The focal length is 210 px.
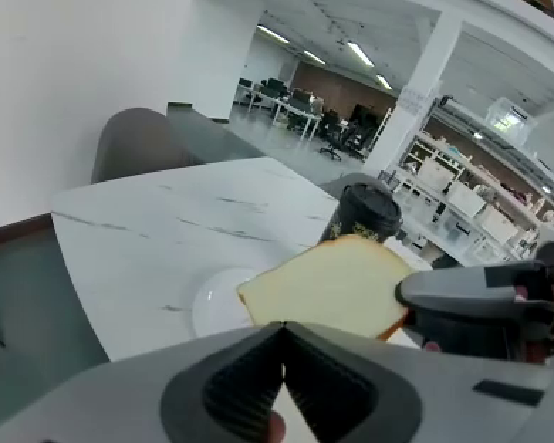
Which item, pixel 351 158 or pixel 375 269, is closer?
pixel 375 269

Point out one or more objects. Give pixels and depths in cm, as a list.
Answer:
- bread (327,281): 16.2 cm
- plate (213,305): 27.0 cm

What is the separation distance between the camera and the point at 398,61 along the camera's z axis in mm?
3436

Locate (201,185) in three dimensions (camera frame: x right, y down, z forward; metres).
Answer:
(-0.183, -0.087, 0.495)

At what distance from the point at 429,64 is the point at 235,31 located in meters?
3.735

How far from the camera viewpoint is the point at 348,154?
16.696ft

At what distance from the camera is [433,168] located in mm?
1787

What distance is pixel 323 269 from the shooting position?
0.171 meters

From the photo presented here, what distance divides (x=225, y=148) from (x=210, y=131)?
0.689 meters

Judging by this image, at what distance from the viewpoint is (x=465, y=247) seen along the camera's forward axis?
6.053 ft

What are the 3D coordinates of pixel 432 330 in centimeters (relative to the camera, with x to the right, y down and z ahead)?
(10.8, 7.6, 12.1)

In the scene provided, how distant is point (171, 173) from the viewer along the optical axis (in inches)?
19.16

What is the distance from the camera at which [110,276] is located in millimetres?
245

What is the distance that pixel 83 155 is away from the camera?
89.0 cm

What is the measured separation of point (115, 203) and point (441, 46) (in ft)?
8.529

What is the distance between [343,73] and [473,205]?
4.859 metres

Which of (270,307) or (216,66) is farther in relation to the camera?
(216,66)

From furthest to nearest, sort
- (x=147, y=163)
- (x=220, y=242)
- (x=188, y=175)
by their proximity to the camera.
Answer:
1. (x=147, y=163)
2. (x=188, y=175)
3. (x=220, y=242)
